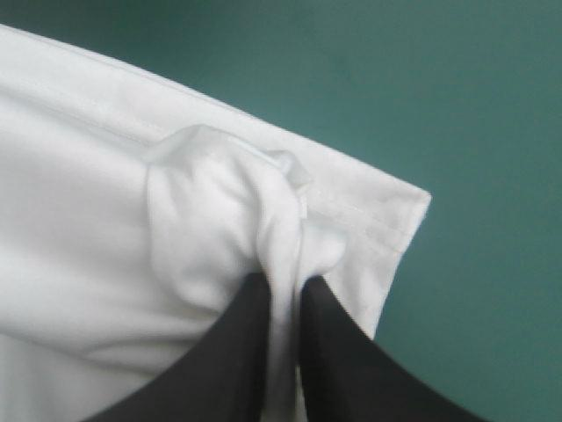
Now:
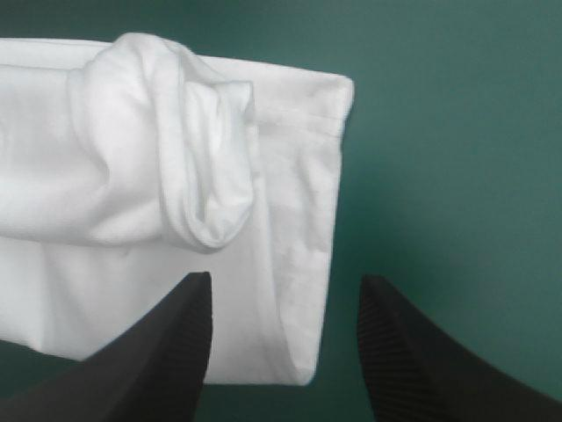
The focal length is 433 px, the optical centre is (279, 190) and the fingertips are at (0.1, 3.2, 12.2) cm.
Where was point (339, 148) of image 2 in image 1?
[397, 264]
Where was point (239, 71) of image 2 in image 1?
[310, 154]
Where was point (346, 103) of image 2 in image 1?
[419, 219]
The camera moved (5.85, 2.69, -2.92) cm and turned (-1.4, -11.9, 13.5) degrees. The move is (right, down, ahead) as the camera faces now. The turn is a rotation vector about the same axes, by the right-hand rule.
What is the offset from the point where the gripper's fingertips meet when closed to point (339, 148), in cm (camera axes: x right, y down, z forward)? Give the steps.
In image 1: (397, 264)
Lens distortion: small
Without the rotation = (397, 264) rotated by (1.4, 11.9, -13.5) degrees = (514, 216)
Disparity in x = 514 - 339 = 175 px
Pixels from centre = 514 - 279 = 235 px
Depth = (focal length * move right - pixels from centre * move ahead) / disparity = (433 * 5.85 - 235 * (-2.92)) / 175 = (2533.05 - (-686.2)) / 175 = 3219.25 / 175 = 18.4 cm
Right of the camera = (x - centre x) * depth / focal length = (339 - 279) * 18.4 / 433 = 2.5 cm
Down from the camera = (y - centre y) * depth / focal length = (148 - 190) * 18.4 / 433 = -1.8 cm
Offset = (right, down, depth) - fingertips = (2.5, -1.8, 18.4) - (0.1, 3.2, 12.2) = (2.4, -5.0, 6.2) cm
Would the fingertips close on that exact spot? no
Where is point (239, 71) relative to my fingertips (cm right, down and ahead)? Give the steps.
In image 1: (310, 154)
Lens distortion: small
Without the rotation = (310, 154) rotated by (1.4, 11.9, -13.5) degrees = (391, 125)
Disparity in x = 391 - 239 = 152 px
Pixels from centre = 391 - 279 = 112 px
Depth = (focal length * move right - pixels from centre * move ahead) / disparity = (433 * 5.85 - 112 * (-2.92)) / 152 = (2533.05 - (-327.04)) / 152 = 2860.09 / 152 = 18.8 cm
Right of the camera = (x - centre x) * depth / focal length = (239 - 279) * 18.8 / 433 = -1.7 cm
Down from the camera = (y - centre y) * depth / focal length = (71 - 190) * 18.8 / 433 = -5.2 cm
Offset = (right, down, depth) - fingertips = (-1.7, -5.2, 18.8) - (0.1, 3.2, 12.2) = (-1.8, -8.4, 6.6) cm
Would the fingertips close on that exact spot? no
